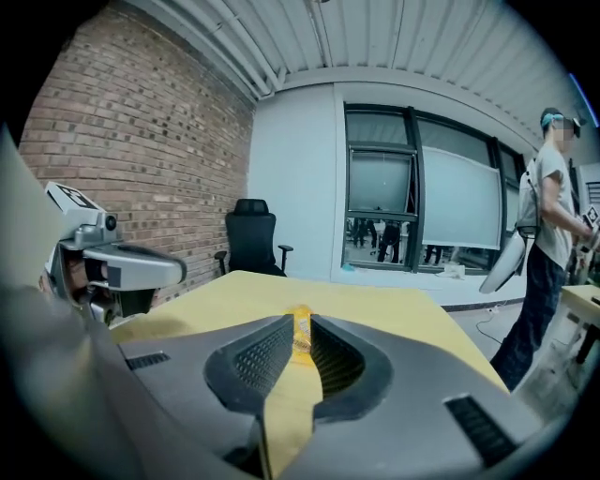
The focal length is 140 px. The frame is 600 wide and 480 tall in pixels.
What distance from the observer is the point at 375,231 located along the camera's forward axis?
1.633m

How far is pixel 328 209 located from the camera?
1.402 metres

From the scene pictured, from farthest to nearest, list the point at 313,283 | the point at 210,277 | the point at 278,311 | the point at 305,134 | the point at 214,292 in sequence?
the point at 305,134, the point at 210,277, the point at 313,283, the point at 214,292, the point at 278,311

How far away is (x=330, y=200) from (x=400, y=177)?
1033 mm

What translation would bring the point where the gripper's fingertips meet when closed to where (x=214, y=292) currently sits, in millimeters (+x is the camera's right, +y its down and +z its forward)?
(-214, 71, 217)

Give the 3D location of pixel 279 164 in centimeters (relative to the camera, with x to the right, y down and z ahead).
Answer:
(-22.4, -90.1, 146.4)

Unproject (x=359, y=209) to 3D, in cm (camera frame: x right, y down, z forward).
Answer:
(73.7, -42.9, 164.2)

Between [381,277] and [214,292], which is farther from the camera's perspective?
[381,277]

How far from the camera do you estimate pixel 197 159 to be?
35.60 inches

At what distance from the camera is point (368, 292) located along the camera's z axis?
345mm

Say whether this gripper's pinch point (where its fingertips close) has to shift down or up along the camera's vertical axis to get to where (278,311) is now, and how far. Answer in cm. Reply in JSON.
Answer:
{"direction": "down", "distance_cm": 8.2}

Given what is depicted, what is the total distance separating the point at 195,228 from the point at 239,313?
1.085 m

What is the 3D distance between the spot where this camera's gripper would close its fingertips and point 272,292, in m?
0.255

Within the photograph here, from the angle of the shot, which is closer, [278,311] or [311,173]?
[278,311]

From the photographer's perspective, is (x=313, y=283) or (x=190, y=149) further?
(x=190, y=149)

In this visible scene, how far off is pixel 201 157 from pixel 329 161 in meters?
1.207

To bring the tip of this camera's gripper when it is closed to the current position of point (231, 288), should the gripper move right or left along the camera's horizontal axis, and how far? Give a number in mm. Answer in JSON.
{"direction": "left", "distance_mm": 179}

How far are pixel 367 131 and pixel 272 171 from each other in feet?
4.580

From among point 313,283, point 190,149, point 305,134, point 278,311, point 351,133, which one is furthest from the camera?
point 351,133

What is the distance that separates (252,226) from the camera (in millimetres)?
1406

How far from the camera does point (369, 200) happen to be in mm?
1622

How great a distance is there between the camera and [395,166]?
4.730 feet

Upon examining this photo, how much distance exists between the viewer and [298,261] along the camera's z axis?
5.136ft

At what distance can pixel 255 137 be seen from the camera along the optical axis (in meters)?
1.491

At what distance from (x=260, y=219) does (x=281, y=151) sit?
0.832m

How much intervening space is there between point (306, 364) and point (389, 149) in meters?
2.036

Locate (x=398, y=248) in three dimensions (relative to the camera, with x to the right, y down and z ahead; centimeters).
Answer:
(125.9, 5.8, 158.2)
